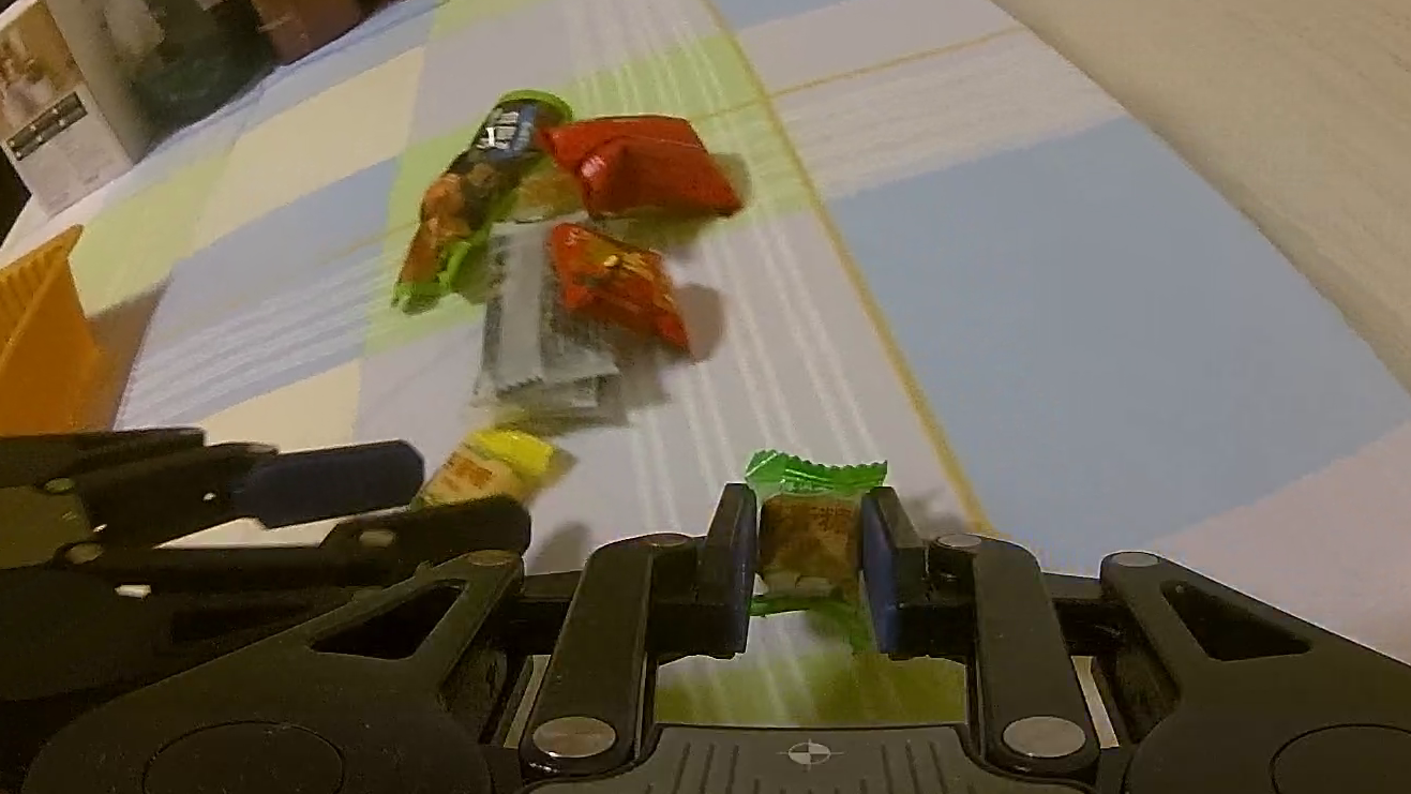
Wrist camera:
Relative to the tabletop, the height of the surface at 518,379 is 21 millimetres.
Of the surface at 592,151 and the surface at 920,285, the surface at 920,285 is lower.
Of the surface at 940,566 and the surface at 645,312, the surface at 645,312 is lower.
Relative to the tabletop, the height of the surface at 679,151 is 24 millimetres.
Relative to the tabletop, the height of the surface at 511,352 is 22 millimetres.
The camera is 169 millimetres above the tabletop.
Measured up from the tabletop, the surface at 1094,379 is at 0 millimetres.
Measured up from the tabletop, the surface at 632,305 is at 22 millimetres.
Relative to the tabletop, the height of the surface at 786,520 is 53 millimetres.
